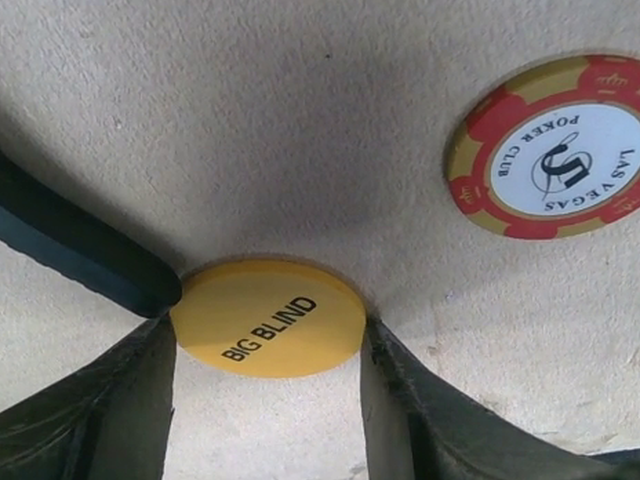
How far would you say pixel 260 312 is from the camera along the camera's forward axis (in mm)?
137

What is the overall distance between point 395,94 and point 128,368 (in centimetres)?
6.6

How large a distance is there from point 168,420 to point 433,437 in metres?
0.07

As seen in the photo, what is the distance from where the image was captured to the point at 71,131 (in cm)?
10.2

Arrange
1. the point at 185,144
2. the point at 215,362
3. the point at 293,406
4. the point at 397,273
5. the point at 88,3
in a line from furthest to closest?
the point at 293,406, the point at 215,362, the point at 397,273, the point at 185,144, the point at 88,3

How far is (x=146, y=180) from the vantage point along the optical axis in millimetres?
111

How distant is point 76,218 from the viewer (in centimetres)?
11.1

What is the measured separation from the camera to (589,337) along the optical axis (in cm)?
15.1

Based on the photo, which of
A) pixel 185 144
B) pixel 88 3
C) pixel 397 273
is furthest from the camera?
pixel 397 273

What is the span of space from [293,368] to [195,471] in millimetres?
102

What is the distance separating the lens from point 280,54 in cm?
9.0

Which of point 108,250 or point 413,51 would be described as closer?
point 413,51

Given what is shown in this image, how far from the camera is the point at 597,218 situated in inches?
4.48

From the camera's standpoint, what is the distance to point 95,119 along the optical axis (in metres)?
0.10

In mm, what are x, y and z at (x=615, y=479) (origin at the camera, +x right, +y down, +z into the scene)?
(19, 15, 38)

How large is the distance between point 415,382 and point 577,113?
5.1 cm

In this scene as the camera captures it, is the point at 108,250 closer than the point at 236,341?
Yes

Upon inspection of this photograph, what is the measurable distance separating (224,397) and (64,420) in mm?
101

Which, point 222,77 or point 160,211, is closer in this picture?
point 222,77

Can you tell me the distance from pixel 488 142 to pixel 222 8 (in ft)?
0.16

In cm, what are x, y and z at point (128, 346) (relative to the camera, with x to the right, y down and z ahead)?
(-3.8, 2.1, 11.7)

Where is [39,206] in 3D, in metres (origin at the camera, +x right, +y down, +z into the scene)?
(-0.050, -0.006, 0.105)

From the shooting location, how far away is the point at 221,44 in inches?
3.49
